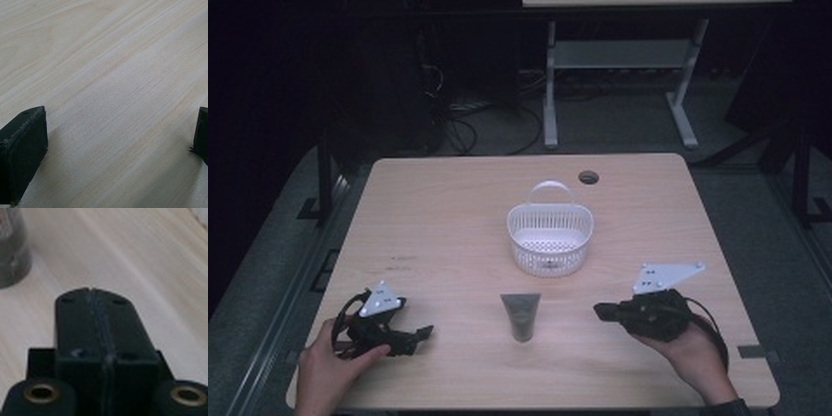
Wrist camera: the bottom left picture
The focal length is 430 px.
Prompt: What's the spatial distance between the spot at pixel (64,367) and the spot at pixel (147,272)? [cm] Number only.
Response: 16.9

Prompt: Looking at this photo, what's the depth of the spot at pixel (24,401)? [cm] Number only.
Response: 6.9

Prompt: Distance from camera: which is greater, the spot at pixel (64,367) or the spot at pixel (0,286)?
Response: spot at pixel (0,286)

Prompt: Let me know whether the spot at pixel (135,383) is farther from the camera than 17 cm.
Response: no

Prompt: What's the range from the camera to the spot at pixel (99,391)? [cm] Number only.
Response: 7.9

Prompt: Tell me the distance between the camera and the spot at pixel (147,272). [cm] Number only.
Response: 24.1

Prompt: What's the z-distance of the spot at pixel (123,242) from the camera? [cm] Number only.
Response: 25.3

